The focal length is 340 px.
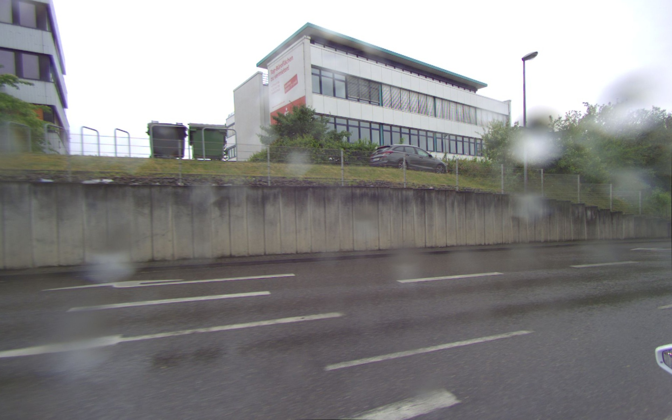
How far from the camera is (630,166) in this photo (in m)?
23.6

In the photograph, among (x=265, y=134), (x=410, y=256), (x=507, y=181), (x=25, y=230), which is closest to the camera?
(x=25, y=230)

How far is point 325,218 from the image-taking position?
11.2m

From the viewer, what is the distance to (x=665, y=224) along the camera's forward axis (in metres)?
19.5

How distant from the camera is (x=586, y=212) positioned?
17.0 metres

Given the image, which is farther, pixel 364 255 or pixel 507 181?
pixel 507 181

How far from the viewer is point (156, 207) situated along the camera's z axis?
925 centimetres

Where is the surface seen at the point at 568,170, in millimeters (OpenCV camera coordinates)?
(13671, -2419, 20450)

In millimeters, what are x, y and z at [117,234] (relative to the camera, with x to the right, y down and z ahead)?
(-5690, 535, 8861)

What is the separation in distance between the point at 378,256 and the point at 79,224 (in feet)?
27.1

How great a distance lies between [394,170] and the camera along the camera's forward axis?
15.0m

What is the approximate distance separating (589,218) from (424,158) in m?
10.3

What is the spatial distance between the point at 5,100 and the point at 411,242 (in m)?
23.5

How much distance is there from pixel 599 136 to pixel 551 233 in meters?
11.6

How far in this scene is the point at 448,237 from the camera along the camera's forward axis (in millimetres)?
13408

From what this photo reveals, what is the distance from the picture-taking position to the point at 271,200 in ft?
34.5

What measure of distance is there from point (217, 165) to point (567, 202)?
15749mm

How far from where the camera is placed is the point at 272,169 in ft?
40.4

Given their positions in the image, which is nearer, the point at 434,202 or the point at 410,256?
the point at 410,256

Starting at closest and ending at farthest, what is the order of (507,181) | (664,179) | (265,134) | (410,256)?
1. (410,256)
2. (507,181)
3. (265,134)
4. (664,179)

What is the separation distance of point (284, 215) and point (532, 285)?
1174 cm

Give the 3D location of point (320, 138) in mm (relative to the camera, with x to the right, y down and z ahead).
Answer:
(-1082, -4257, 20474)

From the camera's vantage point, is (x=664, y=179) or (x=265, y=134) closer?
(x=265, y=134)
